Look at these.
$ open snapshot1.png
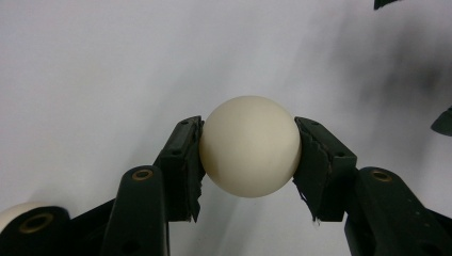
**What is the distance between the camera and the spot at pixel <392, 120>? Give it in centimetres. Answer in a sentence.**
I'd estimate 17.9 centimeters.

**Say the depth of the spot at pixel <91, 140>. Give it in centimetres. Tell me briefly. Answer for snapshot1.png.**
Depth: 17.9 centimeters.

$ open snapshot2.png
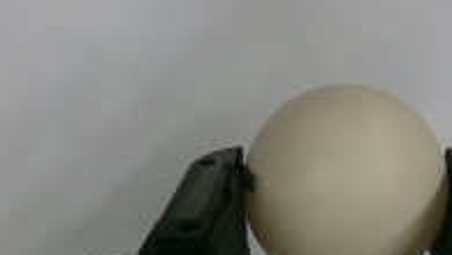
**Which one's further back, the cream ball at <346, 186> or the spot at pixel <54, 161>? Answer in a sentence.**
The spot at pixel <54, 161> is further away.

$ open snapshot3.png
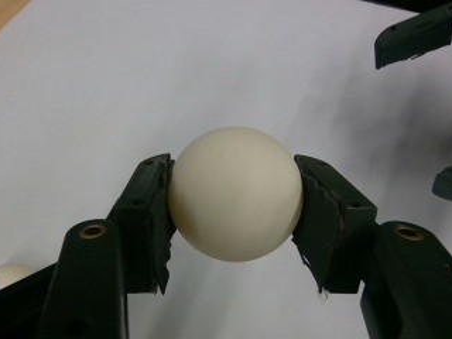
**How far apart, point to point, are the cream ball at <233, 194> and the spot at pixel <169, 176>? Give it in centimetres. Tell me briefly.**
Around 3.0 centimeters, point to point.

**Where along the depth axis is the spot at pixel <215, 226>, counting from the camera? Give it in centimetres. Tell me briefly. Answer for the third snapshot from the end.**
About 15.7 centimeters from the camera.

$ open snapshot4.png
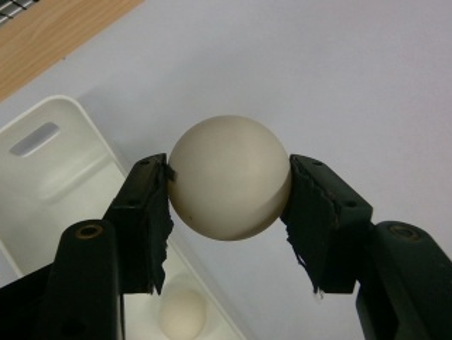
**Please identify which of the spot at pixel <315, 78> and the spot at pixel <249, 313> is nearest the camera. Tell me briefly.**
The spot at pixel <249, 313>, I think.

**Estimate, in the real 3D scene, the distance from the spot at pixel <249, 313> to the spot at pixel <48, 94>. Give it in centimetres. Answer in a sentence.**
I get 29.6 centimeters.

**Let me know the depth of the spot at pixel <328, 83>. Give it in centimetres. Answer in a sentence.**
I'd say 32.2 centimeters.

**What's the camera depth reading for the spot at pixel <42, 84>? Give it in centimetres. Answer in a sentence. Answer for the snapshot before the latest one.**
The camera is 26.2 centimeters from the spot at pixel <42, 84>.

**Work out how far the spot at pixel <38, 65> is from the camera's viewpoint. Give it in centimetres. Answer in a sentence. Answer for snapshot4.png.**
The camera is 33.5 centimeters from the spot at pixel <38, 65>.

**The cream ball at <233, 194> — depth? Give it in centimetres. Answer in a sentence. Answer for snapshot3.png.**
Its depth is about 7.3 centimeters.

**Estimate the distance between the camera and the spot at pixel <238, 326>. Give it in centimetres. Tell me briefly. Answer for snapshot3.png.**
18.3 centimeters from the camera.

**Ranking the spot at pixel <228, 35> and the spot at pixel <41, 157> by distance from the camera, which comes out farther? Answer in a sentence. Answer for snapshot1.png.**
The spot at pixel <228, 35> is deeper.

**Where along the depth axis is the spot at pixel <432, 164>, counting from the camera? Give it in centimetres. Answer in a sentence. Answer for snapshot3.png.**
I'd say 23.2 centimeters.

